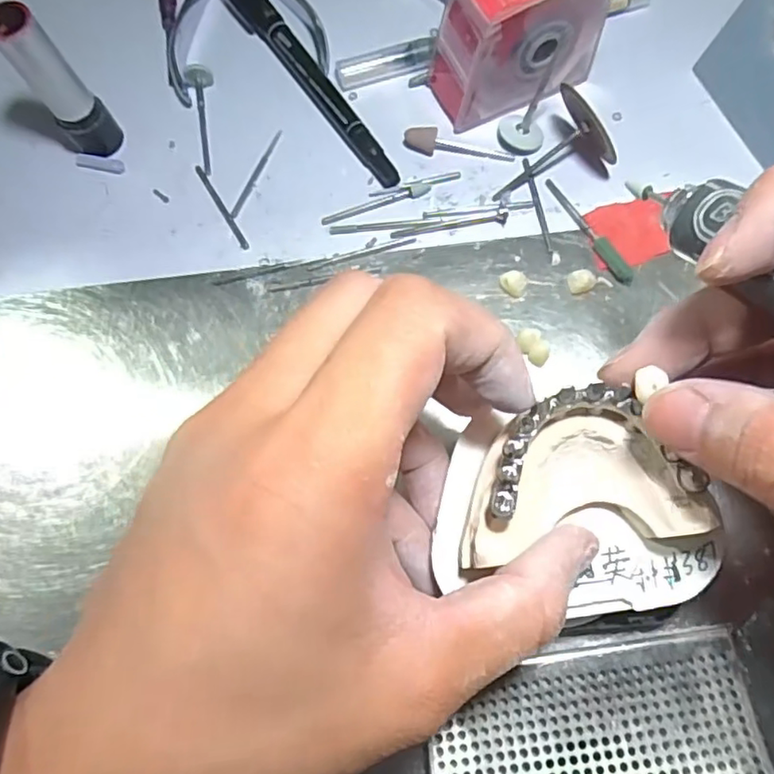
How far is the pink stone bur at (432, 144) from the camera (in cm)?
24.8
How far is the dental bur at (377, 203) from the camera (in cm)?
24.3
